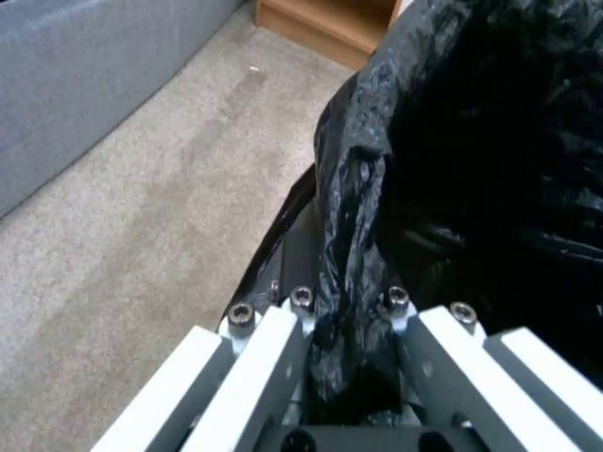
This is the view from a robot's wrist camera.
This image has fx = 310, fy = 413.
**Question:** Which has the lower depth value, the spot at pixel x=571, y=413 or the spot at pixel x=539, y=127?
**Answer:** the spot at pixel x=571, y=413

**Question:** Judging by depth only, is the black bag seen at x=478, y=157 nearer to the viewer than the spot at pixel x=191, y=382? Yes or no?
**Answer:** no

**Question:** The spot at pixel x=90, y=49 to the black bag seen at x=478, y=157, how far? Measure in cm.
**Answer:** 54.2 cm

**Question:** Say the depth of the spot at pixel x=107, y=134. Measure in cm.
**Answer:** 54.8 cm

